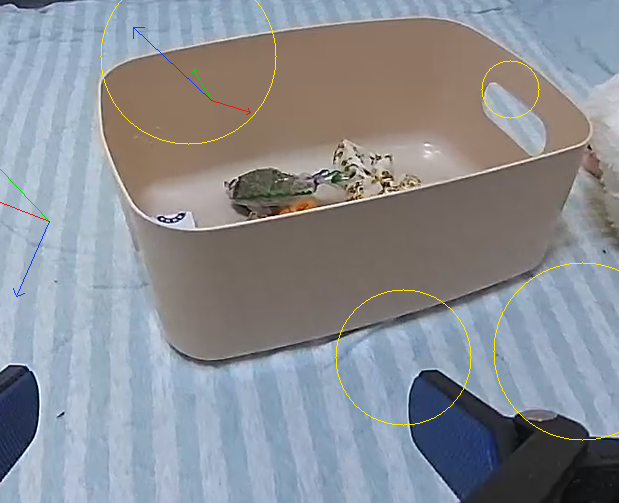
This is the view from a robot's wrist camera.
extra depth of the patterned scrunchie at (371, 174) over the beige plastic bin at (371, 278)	12.5 centimeters
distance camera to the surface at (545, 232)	43.9 centimeters
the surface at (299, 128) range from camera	53.9 centimeters
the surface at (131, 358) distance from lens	39.7 centimeters
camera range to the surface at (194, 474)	34.4 centimeters
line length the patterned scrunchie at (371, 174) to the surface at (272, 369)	18.4 centimeters
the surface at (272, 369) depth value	40.1 centimeters
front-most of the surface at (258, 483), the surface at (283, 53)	the surface at (258, 483)
